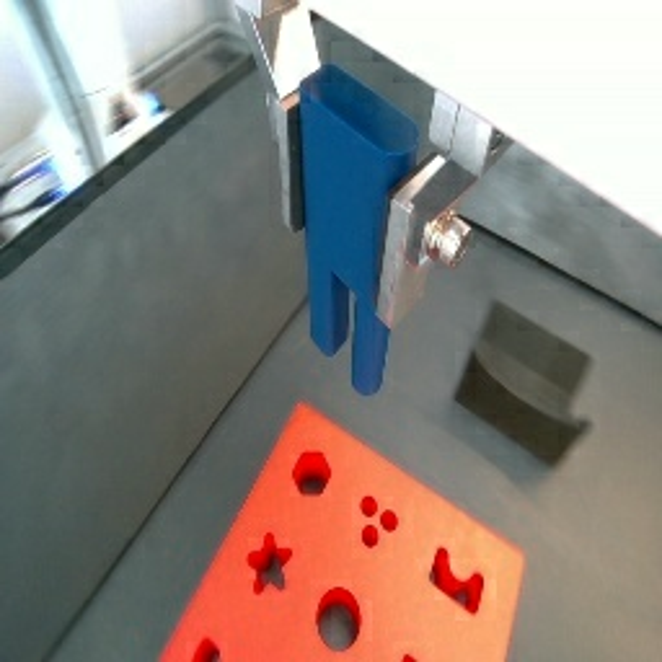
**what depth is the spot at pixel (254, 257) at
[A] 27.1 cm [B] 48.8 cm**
[B]

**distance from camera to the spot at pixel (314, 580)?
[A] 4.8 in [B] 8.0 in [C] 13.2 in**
[C]

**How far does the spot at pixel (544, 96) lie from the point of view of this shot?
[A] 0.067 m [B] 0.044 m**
[A]

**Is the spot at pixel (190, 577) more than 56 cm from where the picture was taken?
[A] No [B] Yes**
[A]

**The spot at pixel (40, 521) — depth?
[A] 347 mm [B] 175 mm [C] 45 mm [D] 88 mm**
[A]

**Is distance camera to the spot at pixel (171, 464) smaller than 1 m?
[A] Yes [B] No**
[A]

